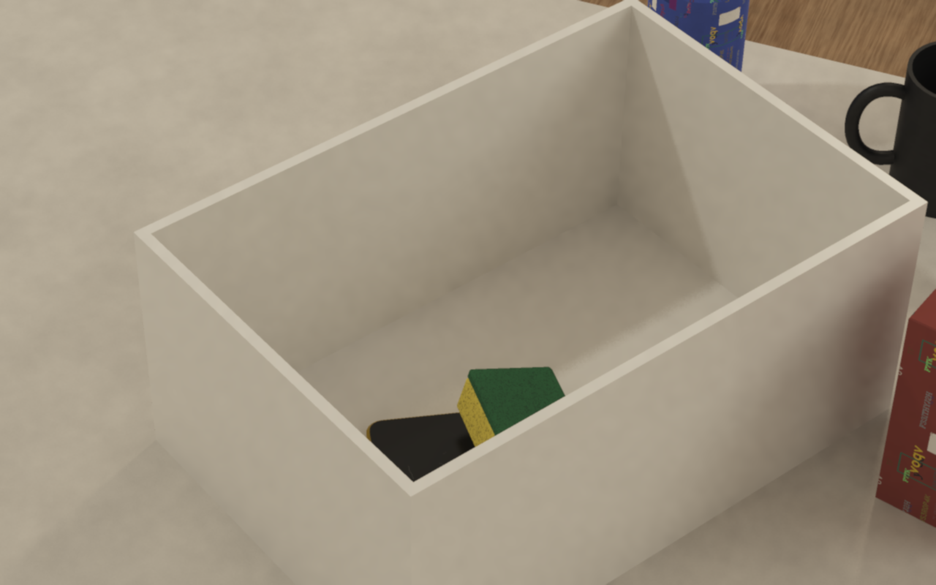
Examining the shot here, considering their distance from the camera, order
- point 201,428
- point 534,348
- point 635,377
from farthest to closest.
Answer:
point 534,348
point 201,428
point 635,377

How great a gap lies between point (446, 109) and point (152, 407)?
0.257 m

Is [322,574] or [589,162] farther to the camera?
[589,162]

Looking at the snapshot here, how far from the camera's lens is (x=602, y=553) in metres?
1.372

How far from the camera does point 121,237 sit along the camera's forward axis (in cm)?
161.7

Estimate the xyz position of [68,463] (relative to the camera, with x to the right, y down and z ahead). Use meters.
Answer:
(-0.245, 0.105, 1.460)

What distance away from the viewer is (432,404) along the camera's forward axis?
149.8 cm

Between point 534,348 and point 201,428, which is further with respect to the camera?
point 534,348

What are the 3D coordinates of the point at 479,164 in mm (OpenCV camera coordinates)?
(7, -82, 1521)

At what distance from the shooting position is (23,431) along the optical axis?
4.855 feet

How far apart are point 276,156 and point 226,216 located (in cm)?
29.4

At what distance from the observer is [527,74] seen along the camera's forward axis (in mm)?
1503

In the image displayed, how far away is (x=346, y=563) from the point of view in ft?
4.318

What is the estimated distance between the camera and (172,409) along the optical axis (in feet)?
4.693

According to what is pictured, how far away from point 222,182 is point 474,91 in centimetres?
25.8

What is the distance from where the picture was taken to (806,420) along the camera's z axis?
1.442m

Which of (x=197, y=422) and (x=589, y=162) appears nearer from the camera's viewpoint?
(x=197, y=422)

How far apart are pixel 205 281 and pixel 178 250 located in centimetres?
3.7

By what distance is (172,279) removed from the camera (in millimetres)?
1345

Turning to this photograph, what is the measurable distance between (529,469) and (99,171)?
524mm

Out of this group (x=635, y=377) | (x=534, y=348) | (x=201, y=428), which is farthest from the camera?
(x=534, y=348)

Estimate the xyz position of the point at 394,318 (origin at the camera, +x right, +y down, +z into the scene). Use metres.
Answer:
(-0.048, 0.017, 1.553)

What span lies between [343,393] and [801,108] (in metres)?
0.440
